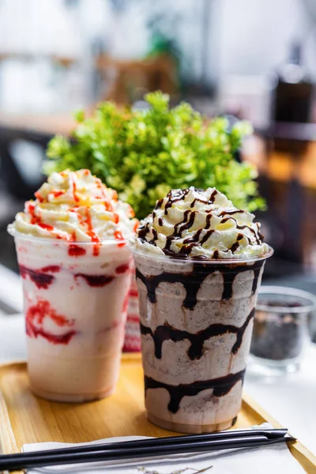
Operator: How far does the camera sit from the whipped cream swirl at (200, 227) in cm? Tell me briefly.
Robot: It's about 63.3 cm away.
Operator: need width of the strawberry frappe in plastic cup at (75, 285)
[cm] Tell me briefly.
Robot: I'd say 7.8 cm.
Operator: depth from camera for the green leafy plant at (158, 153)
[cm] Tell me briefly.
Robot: 78.3 cm.
